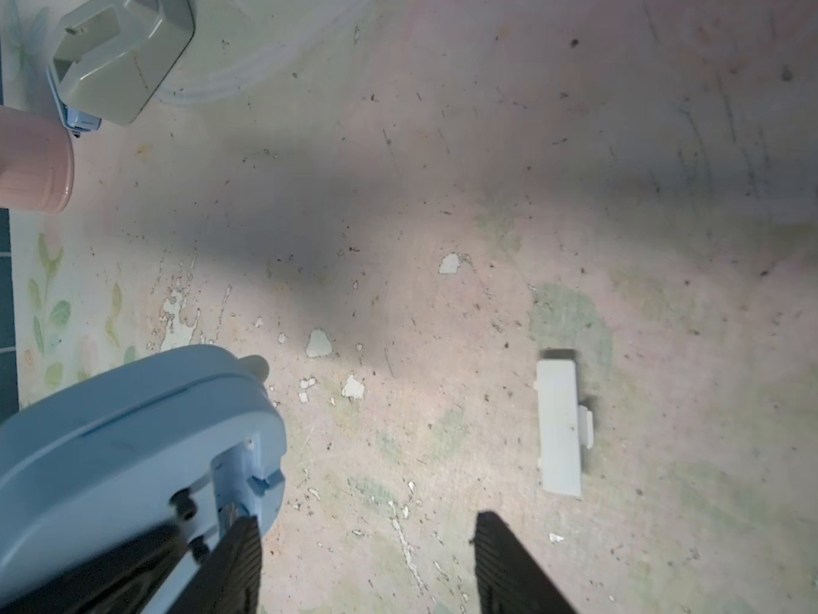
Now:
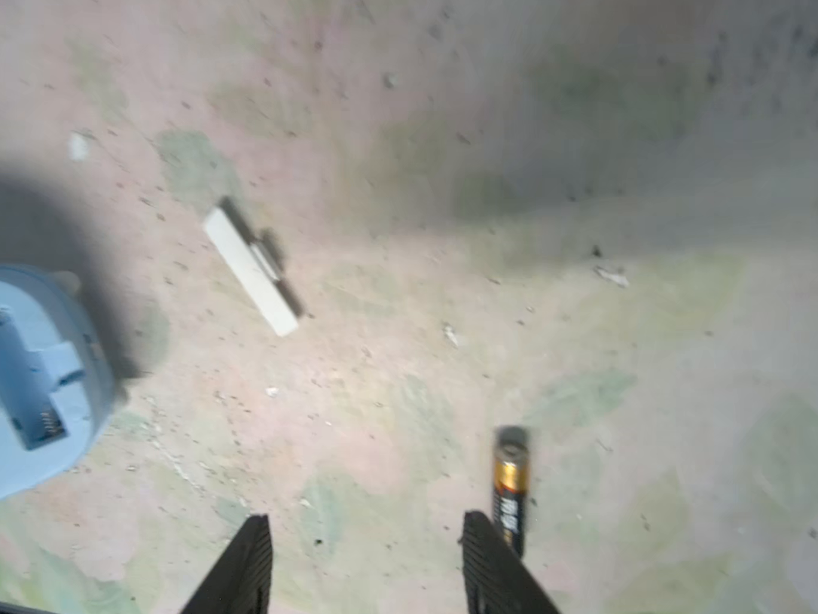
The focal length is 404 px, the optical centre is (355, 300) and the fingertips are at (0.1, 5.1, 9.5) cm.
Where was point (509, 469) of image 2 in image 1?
out of view
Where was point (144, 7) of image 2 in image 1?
[577, 187]
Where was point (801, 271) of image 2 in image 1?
out of view
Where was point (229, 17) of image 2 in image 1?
[669, 221]
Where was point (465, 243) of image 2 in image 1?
out of view
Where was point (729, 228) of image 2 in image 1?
out of view
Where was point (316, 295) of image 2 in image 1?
[655, 477]
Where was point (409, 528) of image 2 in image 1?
out of view
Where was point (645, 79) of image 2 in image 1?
out of view
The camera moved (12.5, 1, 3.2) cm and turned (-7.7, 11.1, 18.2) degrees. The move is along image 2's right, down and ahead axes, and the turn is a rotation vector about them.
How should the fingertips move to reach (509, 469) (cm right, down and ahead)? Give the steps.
Match in image 1: out of view, so can't triangulate
Depth ≈ 16.1 cm
Right of the camera ≈ 6.1 cm
Down from the camera ≈ 6.3 cm
Offset = (right, down, depth) - fingertips = (6.1, 6.3, 16.1) - (0.1, 5.1, 9.5) = (6.0, 1.2, 6.6) cm
Is that point where the fingertips would close? no
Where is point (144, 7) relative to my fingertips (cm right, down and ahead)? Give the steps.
Match in image 1: (577, 187)
Lens distortion: small
With the camera's turn undone = (577, 187) rotated by (7.7, -11.1, -18.2) degrees = (442, 86)
Shift in x = 442 - 144 = 298 px
Pixels from centre = 442 - 355 = 87 px
Depth = (focal length · move right - pixels from centre · move ahead) / shift = (404 · 12.5 - 87 · 3.2) / 298 = (5050 - 278.4) / 298 = 4771.6 / 298 = 16.0 cm
Right of the camera ≈ -8.4 cm
Down from the camera ≈ -10.9 cm
Offset = (right, down, depth) - fingertips = (-8.4, -10.9, 16.0) - (0.1, 5.1, 9.5) = (-8.5, -16.0, 6.5) cm
Is that point where the fingertips would close? no
